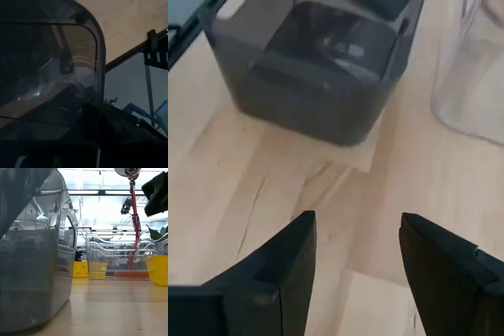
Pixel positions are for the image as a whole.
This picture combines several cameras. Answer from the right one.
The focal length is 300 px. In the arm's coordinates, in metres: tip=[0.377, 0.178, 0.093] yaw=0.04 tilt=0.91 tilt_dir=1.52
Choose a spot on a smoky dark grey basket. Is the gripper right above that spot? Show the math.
Smoky dark grey basket: at (307, 93)
Going straight down, the gripper lands at: (330, 280)
Error right in the image ~ -0.023 m
Error up in the image ~ 0.108 m
Image right, in the arm's axes = (cos(yaw), sin(yaw)) = (cos(0.04), sin(0.04)) = (0.999, 0.040)
Image up, in the arm's axes = (-sin(yaw), cos(yaw)) = (-0.040, 0.999)
Move = error right * image right + error up * image up = -0.023 * (0.999, 0.040) + 0.108 * (-0.040, 0.999) = (-0.027, 0.107) m
Target = tip + move = (0.377, 0.178) + (-0.027, 0.107) = (0.350, 0.285) m
Distance to move = sqrt((-0.027)**2 + 0.107**2) = 0.110 m
Lined up (within 0.02 m)? 0.110 >= 0.02, so no
